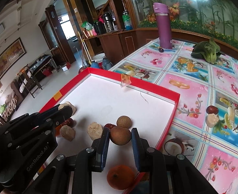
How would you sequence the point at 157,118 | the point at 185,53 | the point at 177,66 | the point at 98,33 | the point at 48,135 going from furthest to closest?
the point at 98,33 > the point at 185,53 > the point at 177,66 > the point at 157,118 > the point at 48,135

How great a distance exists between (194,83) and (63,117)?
284 millimetres

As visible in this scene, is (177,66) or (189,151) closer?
(189,151)

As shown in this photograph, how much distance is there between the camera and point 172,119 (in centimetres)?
12.8

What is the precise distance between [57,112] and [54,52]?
14.876ft

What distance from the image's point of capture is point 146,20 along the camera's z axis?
1.03 metres

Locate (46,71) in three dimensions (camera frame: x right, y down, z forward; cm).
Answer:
(-283.8, -103.7, 311.1)

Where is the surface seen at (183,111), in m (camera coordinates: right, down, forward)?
(0.122, 0.025, 0.161)

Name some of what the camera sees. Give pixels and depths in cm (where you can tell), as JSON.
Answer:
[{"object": "orange", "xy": [120, 177], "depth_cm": 8.7}, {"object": "patterned tablecloth", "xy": [191, 95], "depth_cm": 17.9}, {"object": "brown round fruit", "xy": [120, 135], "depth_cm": 10.8}, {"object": "round tan fruit", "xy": [123, 121], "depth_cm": 15.0}, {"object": "pale chunk", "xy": [211, 120]}]

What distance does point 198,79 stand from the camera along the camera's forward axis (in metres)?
0.21

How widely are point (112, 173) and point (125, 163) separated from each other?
0.03 m

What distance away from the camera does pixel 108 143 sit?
10.1cm

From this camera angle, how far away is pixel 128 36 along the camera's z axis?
1.23 m

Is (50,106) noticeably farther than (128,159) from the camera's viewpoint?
Yes

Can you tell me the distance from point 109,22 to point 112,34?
404mm

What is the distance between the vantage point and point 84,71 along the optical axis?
0.28 meters

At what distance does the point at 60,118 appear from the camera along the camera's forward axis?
0.12 meters

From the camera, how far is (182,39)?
847 mm
